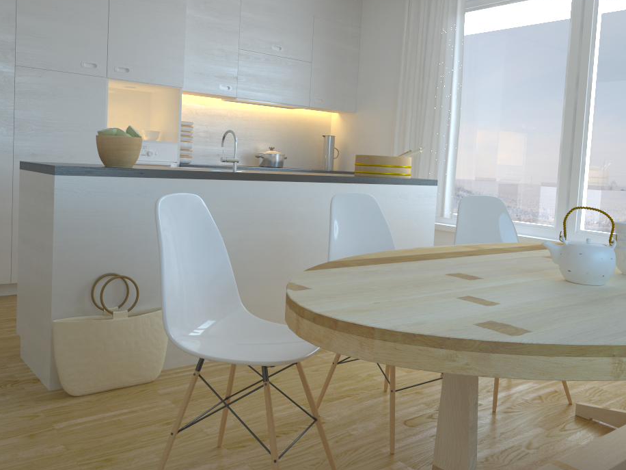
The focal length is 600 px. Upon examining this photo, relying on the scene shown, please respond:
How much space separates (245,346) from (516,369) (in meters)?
1.00

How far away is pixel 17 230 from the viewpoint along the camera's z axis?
4119mm

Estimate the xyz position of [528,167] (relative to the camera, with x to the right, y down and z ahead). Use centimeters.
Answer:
(169, -52, 469)

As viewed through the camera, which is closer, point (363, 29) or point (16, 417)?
point (16, 417)

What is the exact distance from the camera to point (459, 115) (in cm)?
505

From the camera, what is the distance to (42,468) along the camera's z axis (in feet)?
6.54

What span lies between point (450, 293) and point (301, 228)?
1.94 meters

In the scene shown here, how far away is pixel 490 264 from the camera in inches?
75.8

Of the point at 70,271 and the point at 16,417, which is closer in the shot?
the point at 16,417

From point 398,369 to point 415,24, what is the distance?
3.45m

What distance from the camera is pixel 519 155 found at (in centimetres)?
475

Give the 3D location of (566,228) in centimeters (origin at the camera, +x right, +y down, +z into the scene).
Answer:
(189, -5, 447)

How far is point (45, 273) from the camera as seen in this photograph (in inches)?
104

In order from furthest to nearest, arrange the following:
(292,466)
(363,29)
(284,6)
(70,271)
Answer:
(363,29) → (284,6) → (70,271) → (292,466)

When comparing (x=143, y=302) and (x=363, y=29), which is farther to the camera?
(x=363, y=29)

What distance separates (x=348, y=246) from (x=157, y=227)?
986 mm

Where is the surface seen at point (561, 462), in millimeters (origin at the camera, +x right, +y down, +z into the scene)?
(806, 735, 1986)

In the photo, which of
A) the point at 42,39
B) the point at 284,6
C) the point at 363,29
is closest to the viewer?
the point at 42,39

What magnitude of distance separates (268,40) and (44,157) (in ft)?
7.32

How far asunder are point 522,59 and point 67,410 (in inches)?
158

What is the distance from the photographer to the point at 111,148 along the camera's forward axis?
2725 millimetres

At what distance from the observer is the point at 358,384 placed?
285cm

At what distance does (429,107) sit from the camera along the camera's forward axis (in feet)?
17.1
